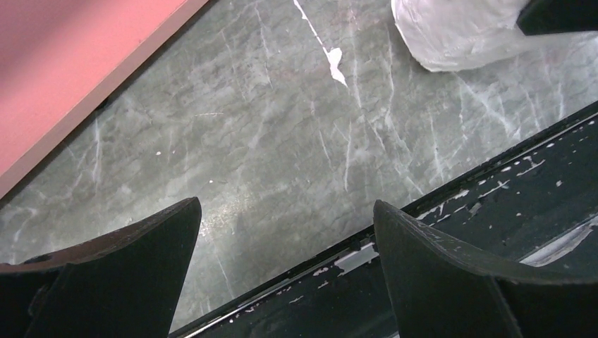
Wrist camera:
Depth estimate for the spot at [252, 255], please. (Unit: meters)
0.21
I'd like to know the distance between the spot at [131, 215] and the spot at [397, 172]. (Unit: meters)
0.19
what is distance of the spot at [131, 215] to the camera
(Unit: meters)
0.21
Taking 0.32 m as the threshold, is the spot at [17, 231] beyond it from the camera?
No.
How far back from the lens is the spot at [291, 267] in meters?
0.21
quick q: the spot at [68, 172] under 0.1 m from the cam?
No.
